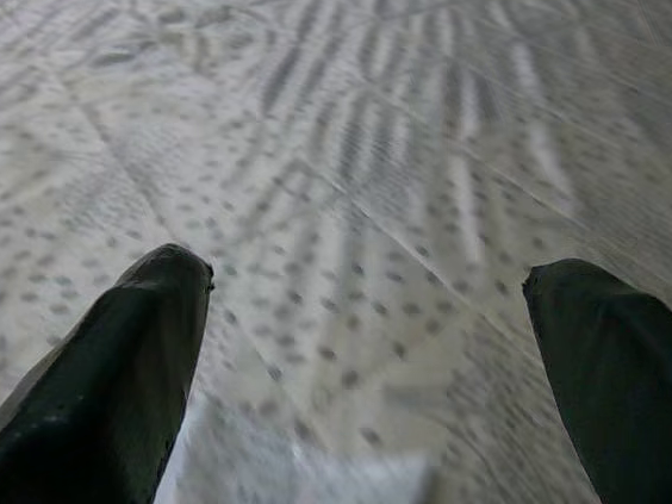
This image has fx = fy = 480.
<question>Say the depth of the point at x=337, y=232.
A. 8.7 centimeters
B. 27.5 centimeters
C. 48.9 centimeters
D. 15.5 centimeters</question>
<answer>B.</answer>
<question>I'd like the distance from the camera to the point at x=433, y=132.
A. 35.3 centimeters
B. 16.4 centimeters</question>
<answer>A.</answer>
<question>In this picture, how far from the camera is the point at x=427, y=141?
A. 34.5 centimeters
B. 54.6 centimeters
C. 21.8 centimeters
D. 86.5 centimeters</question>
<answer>A.</answer>
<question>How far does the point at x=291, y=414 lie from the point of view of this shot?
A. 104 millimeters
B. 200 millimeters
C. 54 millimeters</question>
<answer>B.</answer>
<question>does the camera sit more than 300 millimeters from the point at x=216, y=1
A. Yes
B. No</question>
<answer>A.</answer>
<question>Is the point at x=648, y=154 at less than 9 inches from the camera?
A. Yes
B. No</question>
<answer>B.</answer>
